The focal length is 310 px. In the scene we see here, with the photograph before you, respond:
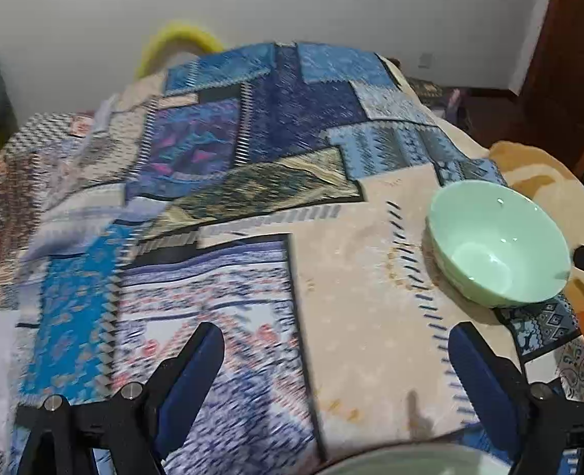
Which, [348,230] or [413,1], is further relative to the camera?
[413,1]

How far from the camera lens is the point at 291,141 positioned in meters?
0.464

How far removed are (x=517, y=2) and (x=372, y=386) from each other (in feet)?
7.248

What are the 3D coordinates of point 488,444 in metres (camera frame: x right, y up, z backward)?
(0.131, -0.146, -0.151)

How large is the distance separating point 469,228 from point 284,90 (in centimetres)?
41.9

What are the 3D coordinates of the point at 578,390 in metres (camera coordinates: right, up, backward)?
(0.242, -0.136, -0.160)

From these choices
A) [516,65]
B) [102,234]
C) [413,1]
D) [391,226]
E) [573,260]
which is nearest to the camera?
[573,260]

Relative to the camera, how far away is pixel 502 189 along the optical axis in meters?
0.265

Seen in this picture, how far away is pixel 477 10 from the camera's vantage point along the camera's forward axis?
46.72 inches

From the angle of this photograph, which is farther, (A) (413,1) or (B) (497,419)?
(A) (413,1)

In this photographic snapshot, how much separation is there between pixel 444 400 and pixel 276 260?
6.84 inches

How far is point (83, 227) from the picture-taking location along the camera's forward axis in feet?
1.344

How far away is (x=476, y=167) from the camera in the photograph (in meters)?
0.312

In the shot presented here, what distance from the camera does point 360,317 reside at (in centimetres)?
23.1

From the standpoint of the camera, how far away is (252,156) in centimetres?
47.3

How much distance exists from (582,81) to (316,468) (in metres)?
2.140

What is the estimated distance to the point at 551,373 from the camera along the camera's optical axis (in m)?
0.176

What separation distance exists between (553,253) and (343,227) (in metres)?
0.205

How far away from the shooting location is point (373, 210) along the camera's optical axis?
287mm

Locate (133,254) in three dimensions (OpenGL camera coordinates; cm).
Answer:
(-16.7, -1.6, -29.8)

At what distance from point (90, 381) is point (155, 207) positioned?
244mm

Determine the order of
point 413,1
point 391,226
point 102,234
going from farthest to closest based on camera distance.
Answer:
point 413,1 > point 102,234 > point 391,226

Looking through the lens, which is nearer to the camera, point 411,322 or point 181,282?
point 411,322
